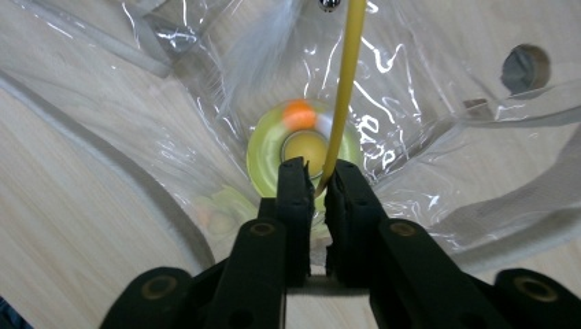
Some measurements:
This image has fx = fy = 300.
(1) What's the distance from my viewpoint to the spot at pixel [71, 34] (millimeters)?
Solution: 244 millimeters.
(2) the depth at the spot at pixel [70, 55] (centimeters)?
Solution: 24.6 centimeters.
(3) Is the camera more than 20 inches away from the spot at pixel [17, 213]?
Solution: No.
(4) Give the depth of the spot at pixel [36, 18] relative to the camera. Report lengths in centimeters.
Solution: 24.1 centimeters.
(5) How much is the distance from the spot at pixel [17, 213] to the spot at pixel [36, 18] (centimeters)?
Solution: 16.6 centimeters.
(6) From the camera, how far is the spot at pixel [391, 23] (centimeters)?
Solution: 26.2 centimeters.
